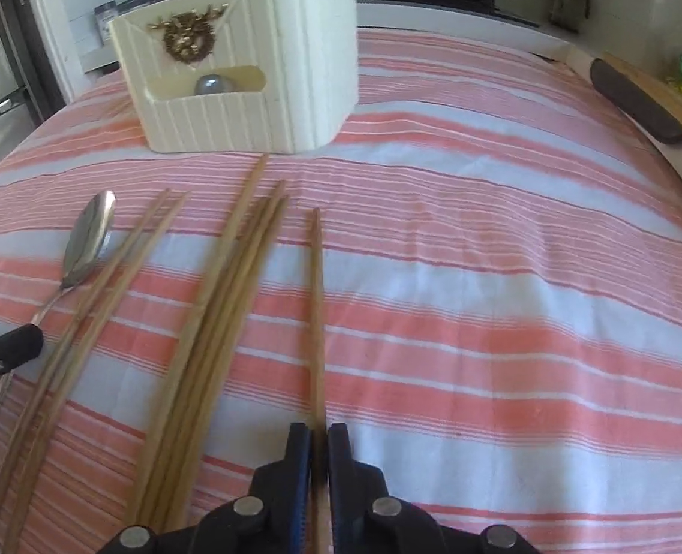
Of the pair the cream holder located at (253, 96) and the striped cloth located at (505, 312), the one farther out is the cream holder.
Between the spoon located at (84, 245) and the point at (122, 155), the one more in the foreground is the spoon located at (84, 245).
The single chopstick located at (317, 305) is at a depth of 0.16 metres.
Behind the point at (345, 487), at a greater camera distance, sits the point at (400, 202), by 0.13 metres.
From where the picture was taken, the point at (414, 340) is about 0.15 metres away.
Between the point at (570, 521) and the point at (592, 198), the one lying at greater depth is the point at (592, 198).
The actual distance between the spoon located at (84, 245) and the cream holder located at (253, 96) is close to 0.14 metres.
